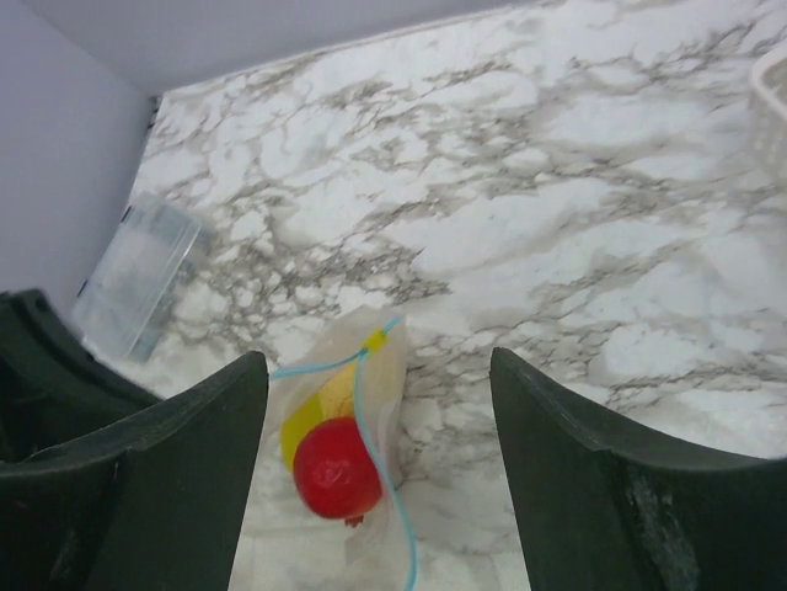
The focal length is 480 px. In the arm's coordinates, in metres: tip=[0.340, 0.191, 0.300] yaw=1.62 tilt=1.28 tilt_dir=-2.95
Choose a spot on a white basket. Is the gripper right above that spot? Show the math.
White basket: at (769, 73)
Going straight down, the gripper lands at: (542, 439)
Gap right in the image ≈ 0.194 m
Gap up in the image ≈ 0.224 m
Image right, in the arm's axes = (cos(yaw), sin(yaw)) = (cos(1.62), sin(1.62)) = (-0.049, 0.999)
Image up, in the arm's axes = (-sin(yaw), cos(yaw)) = (-0.999, -0.049)
Move = gap right · image right + gap up · image up = 0.194 · (-0.049, 0.999) + 0.224 · (-0.999, -0.049) = (-0.233, 0.183) m
Goal = tip + move = (0.340, 0.191) + (-0.233, 0.183) = (0.107, 0.374) m
Length of the move = √((-0.233)² + 0.183²) = 0.296 m
Lined up (within 0.02 m)? 0.296 ≥ 0.02, so no
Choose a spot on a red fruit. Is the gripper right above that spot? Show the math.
Red fruit: at (335, 473)
Going straight down, the gripper lands at: (542, 439)
Gap right in the image ≈ -0.129 m
Gap up in the image ≈ -0.026 m
Image right, in the arm's axes = (cos(yaw), sin(yaw)) = (cos(1.62), sin(1.62)) = (-0.049, 0.999)
Image up, in the arm's axes = (-sin(yaw), cos(yaw)) = (-0.999, -0.049)
Move = gap right · image right + gap up · image up = -0.129 · (-0.049, 0.999) + (-0.026) · (-0.999, -0.049) = (0.032, -0.128) m
Goal = tip + move = (0.340, 0.191) + (0.032, -0.128) = (0.372, 0.063) m
Length of the move = √(0.032² + (-0.128)²) = 0.132 m
Lined up (within 0.02 m)? 0.132 ≥ 0.02, so no
